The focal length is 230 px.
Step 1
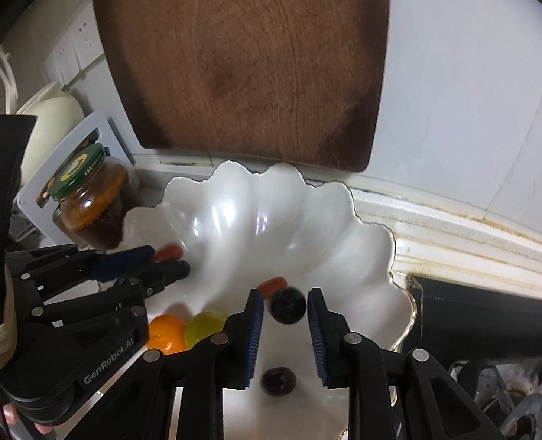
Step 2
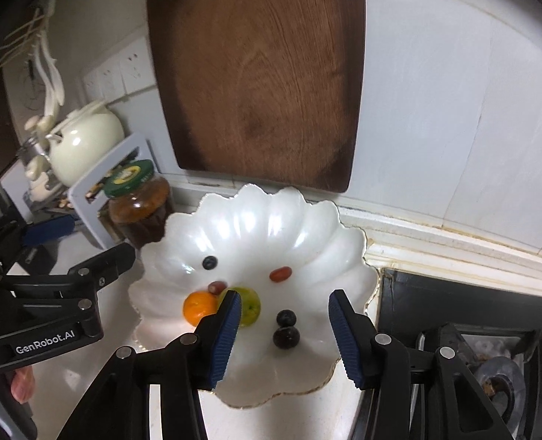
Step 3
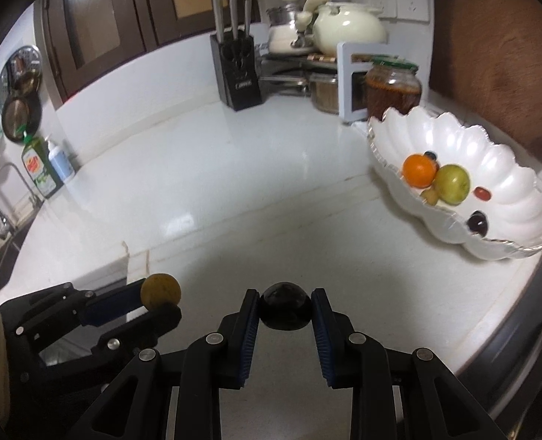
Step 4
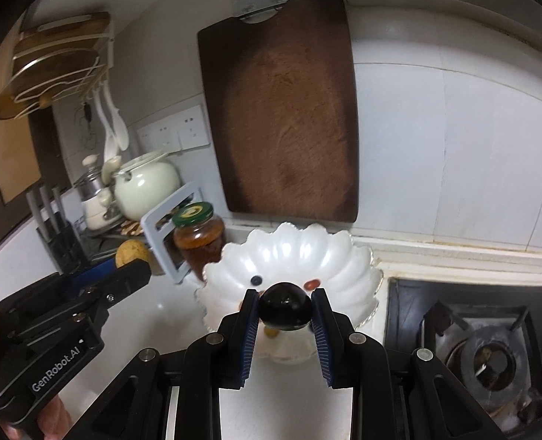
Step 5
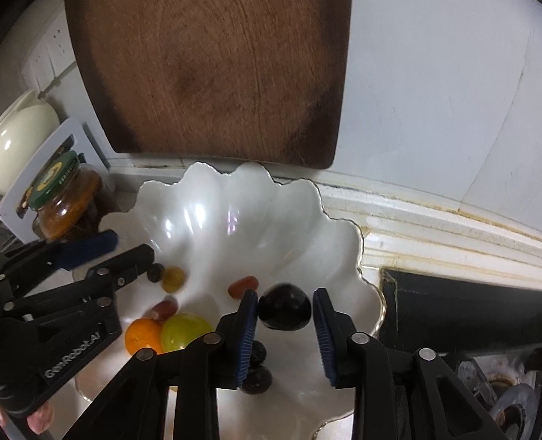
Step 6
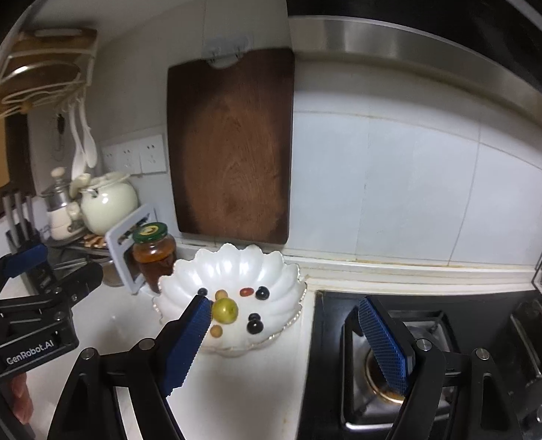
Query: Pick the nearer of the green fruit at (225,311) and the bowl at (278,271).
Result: green fruit
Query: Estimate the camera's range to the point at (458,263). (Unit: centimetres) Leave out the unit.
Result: 42.5
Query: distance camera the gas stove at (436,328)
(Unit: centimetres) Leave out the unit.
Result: 28.0
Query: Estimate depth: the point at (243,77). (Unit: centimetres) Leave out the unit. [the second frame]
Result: 21.7
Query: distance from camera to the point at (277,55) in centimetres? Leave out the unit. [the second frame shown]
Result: 18.8
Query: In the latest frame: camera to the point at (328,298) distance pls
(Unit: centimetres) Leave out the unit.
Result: 44.3
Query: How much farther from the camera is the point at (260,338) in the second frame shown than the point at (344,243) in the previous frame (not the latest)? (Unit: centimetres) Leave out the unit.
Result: 5.6
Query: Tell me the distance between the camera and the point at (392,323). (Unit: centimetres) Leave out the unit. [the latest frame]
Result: 8.3
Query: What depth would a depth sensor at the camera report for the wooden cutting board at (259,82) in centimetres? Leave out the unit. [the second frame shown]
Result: 21.5
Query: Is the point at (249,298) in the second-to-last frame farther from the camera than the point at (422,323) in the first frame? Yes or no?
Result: no
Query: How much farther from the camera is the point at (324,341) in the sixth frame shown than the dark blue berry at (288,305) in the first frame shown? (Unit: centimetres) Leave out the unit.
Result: 23.3
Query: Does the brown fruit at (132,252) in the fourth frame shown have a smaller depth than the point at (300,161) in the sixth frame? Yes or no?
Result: yes
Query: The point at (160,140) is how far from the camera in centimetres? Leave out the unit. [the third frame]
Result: 51.1
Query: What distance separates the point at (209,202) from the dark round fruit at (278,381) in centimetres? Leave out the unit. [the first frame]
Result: 18.9
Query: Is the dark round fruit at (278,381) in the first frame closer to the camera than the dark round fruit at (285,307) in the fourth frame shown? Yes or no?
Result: no
